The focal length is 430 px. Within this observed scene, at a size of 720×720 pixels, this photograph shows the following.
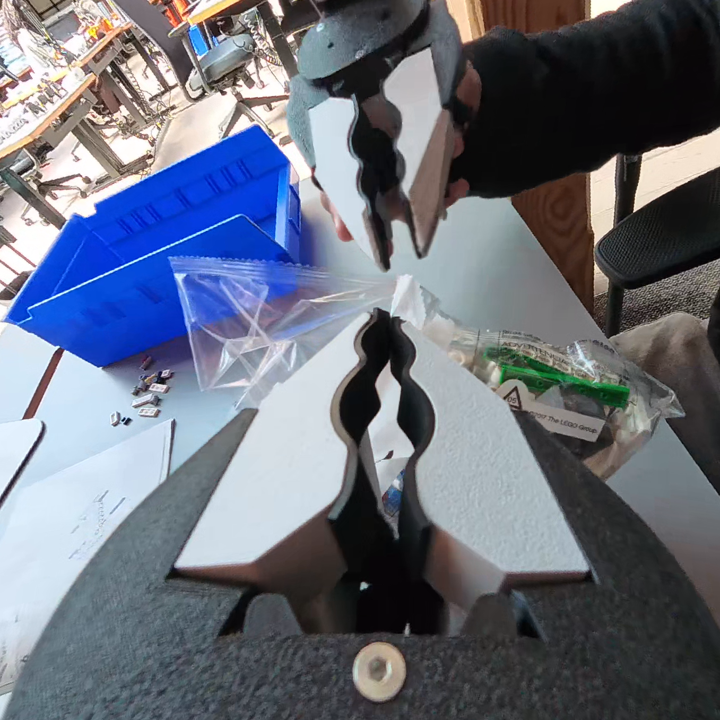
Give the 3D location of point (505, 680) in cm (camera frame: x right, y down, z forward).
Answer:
(1.7, 3.7, 4.7)

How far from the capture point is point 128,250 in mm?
627

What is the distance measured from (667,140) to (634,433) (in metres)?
0.32

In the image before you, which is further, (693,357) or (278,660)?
(693,357)

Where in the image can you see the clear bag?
(263,328)

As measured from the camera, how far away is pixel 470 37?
26.49 inches

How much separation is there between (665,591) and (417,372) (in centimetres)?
6.6

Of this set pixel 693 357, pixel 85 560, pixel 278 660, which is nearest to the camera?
pixel 278 660

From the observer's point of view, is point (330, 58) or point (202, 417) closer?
point (330, 58)

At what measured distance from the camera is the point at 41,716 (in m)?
0.05

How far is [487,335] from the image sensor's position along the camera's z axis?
16.0cm

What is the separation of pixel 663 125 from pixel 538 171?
0.10m

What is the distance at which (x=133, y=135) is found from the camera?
4.29 meters

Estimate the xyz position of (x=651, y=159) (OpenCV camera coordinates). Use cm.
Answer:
(100.2, -68.1, 142.8)

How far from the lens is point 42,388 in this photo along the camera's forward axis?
0.56m

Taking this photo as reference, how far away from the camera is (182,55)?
9.426ft

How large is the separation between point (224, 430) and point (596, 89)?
356 millimetres

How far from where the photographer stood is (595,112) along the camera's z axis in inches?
12.21
